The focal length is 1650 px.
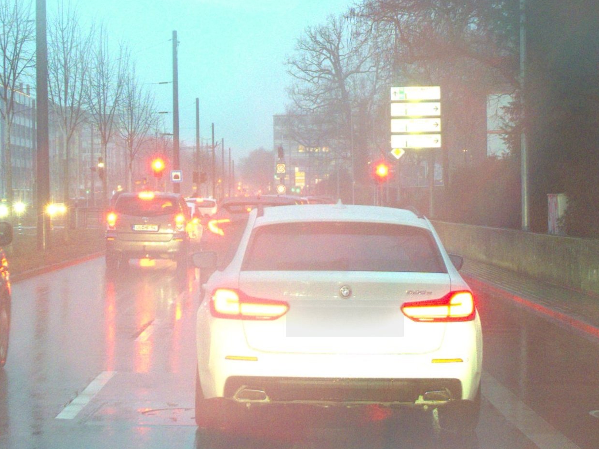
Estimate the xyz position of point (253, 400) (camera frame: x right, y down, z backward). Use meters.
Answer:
(-0.27, 1.03, -9.76)

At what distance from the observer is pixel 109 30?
47.3m

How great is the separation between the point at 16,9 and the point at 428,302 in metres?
28.4

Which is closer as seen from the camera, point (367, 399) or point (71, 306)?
point (367, 399)

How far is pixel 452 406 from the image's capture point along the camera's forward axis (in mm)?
9799

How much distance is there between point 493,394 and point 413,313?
676mm

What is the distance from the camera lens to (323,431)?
9.78 metres

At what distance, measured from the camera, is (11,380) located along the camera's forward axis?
417 inches

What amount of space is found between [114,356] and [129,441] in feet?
3.29

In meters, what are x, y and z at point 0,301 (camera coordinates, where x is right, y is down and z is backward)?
(-1.93, 0.49, -10.64)

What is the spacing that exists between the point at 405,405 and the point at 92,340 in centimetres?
207

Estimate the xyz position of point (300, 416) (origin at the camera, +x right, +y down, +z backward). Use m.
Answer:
(0.01, 1.13, -9.73)

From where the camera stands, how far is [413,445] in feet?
32.0

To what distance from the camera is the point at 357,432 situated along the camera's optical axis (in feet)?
32.0

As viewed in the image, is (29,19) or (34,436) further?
(29,19)

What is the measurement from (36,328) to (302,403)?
195 cm

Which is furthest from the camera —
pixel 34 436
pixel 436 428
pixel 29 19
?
pixel 29 19

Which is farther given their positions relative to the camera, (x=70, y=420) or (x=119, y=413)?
(x=70, y=420)

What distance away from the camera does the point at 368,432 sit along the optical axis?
977 centimetres

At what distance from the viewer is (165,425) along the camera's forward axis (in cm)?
974

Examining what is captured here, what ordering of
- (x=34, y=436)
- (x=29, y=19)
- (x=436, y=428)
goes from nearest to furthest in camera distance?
(x=436, y=428)
(x=34, y=436)
(x=29, y=19)

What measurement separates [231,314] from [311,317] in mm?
475

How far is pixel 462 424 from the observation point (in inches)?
385
